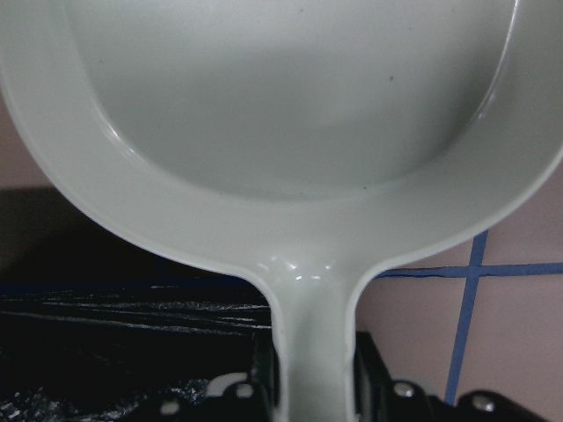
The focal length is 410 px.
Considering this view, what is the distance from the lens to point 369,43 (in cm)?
19.3

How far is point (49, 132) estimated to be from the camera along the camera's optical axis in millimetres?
149

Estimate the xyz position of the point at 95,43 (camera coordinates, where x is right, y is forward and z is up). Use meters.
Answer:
(-0.081, 0.175, 0.072)

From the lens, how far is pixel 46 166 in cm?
14.1

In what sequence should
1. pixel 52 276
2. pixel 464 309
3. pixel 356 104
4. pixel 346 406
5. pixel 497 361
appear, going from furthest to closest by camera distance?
1. pixel 497 361
2. pixel 464 309
3. pixel 52 276
4. pixel 356 104
5. pixel 346 406

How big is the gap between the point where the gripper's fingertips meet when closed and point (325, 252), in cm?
4.1

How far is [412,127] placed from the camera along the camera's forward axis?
0.197 meters

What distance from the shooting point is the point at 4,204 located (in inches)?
11.06

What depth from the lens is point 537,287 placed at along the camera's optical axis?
319 mm

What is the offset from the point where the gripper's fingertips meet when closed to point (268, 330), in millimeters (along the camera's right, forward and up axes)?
(-21, 101, -19)

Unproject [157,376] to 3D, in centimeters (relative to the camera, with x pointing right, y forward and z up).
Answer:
(-7.3, 23.9, -9.7)

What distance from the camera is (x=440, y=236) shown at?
15.2 cm

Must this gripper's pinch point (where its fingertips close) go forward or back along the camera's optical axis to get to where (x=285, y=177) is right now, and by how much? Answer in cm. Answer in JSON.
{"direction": "forward", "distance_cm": 4.6}

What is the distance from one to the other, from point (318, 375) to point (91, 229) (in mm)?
217

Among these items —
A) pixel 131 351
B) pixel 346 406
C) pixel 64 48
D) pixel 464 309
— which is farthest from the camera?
pixel 464 309

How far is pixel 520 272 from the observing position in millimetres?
312

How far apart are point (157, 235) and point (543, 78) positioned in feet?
0.526

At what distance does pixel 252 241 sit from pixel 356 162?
0.070 metres

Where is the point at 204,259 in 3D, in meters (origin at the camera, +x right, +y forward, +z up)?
(-0.029, 0.152, -0.018)

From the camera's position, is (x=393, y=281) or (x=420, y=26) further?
(x=393, y=281)

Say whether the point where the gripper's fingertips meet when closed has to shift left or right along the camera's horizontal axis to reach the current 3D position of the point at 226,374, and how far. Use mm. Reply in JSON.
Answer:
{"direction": "left", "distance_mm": 46}

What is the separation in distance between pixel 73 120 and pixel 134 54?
0.135 ft

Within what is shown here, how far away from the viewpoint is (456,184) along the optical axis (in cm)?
16.9

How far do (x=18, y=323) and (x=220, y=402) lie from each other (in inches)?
8.87

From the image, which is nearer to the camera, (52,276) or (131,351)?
(131,351)

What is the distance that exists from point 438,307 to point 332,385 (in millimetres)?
218

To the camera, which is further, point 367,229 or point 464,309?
point 464,309
